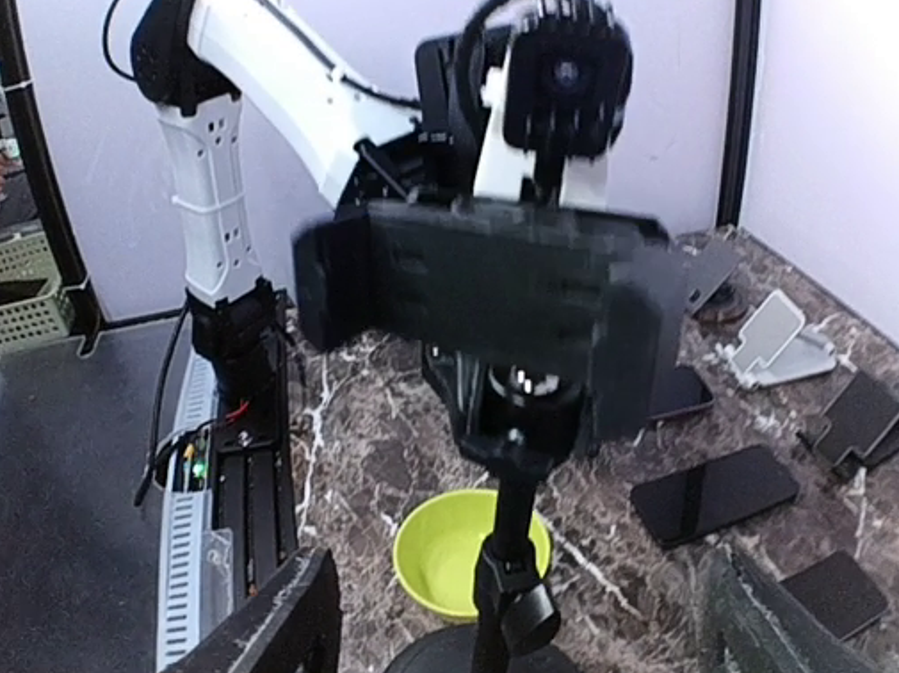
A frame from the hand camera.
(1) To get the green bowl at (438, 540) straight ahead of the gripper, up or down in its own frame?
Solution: down
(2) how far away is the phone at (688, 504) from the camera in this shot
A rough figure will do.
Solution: 49 centimeters
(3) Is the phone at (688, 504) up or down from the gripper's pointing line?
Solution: down
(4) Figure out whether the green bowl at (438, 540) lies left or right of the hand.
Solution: left
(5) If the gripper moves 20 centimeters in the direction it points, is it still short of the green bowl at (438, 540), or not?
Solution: yes
